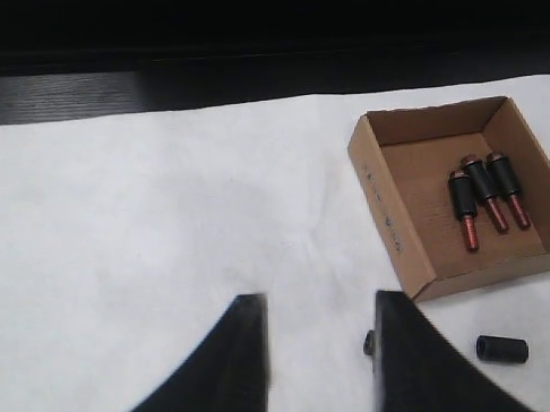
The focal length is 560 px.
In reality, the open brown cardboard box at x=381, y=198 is 16 centimetres wide.
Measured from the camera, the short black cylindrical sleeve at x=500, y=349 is 41 centimetres away.
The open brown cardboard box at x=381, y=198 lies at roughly 45 centimetres from the camera.
